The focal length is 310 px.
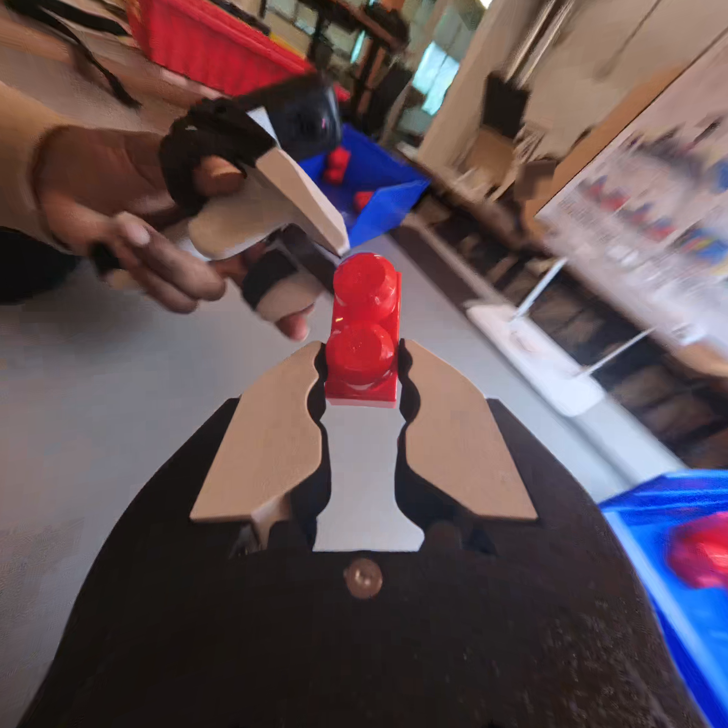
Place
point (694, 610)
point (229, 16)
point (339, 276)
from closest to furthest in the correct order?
1. point (339, 276)
2. point (694, 610)
3. point (229, 16)

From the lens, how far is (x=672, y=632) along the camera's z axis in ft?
0.638

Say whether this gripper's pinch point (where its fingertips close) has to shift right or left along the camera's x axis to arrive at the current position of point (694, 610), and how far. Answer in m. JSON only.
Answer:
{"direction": "right", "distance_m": 0.301}

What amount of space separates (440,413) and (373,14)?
3.703 meters

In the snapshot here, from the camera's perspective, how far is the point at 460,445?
78 mm

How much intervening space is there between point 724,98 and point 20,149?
638 mm

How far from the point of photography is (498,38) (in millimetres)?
3936

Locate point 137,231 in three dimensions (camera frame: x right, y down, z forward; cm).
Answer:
(-11.0, -6.4, 14.8)

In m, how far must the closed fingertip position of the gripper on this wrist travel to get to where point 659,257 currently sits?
0.431

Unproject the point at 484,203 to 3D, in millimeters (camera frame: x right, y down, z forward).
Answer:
(798, -1066, 2032)

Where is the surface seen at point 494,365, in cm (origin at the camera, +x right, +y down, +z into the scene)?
(18.4, 0.2, 43.2)

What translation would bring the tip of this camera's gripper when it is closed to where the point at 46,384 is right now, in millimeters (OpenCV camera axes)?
(-185, 20, 34)

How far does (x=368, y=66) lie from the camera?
8.887ft

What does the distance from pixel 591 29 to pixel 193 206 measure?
5789 millimetres

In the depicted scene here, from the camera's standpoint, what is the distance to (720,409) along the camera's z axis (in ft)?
3.878

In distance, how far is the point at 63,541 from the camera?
0.141m

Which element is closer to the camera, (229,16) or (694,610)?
(694,610)

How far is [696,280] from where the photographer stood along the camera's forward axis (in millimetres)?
345

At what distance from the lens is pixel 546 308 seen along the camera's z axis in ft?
11.031

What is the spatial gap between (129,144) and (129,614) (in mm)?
203

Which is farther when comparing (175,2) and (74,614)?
(175,2)

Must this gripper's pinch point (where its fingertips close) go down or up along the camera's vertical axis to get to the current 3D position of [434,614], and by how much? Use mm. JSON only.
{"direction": "down", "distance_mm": 46}

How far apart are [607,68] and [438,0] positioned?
2503mm

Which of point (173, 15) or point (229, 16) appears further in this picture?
point (229, 16)

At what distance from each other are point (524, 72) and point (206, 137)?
19.117 ft

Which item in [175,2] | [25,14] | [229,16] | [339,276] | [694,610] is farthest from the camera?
[229,16]

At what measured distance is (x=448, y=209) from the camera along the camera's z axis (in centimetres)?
200.7
